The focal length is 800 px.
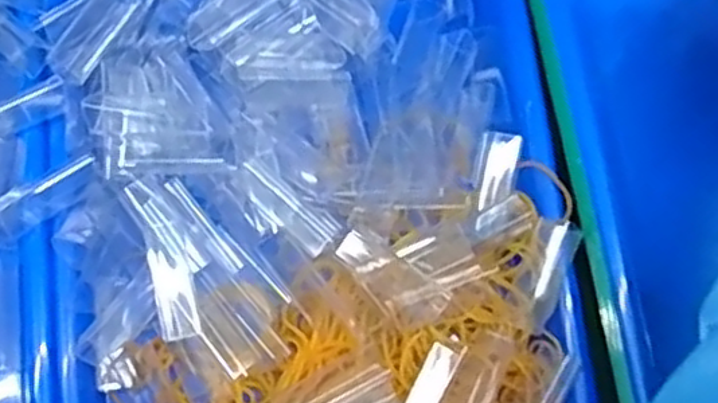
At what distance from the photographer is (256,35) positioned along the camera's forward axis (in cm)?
40.6

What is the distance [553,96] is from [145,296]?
9.00 inches

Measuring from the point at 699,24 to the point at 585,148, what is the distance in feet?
0.443

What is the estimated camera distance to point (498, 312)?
0.402 metres

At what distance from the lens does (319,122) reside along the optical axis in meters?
0.406

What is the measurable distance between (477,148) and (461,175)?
1.6cm

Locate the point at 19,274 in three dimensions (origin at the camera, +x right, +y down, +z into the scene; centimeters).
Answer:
(-16.5, 3.5, 36.8)

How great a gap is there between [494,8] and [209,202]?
7.38 inches

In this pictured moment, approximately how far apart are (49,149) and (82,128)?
0.021 meters

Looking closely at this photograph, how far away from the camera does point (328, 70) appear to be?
413 millimetres

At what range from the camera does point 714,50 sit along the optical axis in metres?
0.504

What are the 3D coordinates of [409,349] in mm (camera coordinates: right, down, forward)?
(22, 71, 388)

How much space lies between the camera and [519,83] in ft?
1.430

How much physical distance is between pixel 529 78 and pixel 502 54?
0.065 ft

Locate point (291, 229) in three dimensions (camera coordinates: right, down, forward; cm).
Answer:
(-3.5, 1.4, 39.8)

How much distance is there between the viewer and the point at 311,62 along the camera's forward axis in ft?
1.351

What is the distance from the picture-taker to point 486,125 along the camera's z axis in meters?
0.423

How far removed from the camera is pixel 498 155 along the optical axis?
0.422 metres
